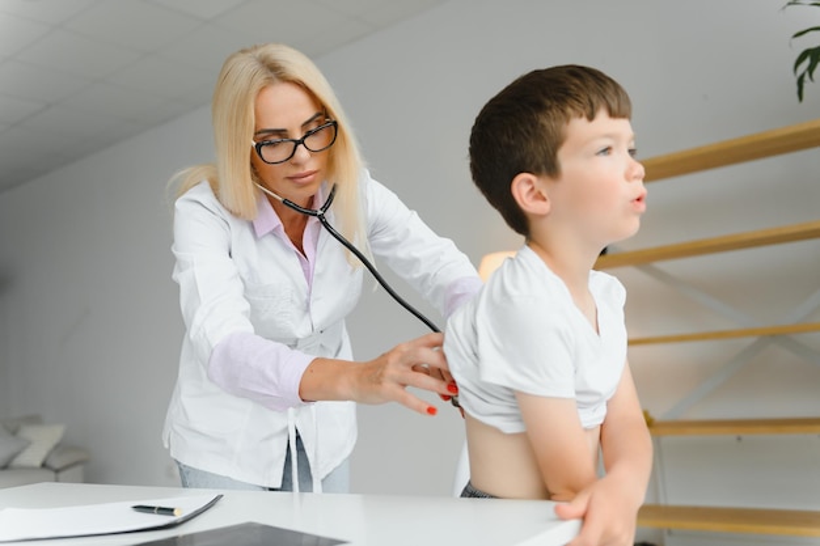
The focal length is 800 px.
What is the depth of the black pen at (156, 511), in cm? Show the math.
Edges: (131, 507), (180, 512)
Actual span across the view ≈ 5.8 cm
Span in pixels = sqrt((180 - 131)^2 + (512 - 507)^2) = 49 px
Distance = focal length * actual span / span in pixels = 800 * 5.8 / 49 = 94.7 cm
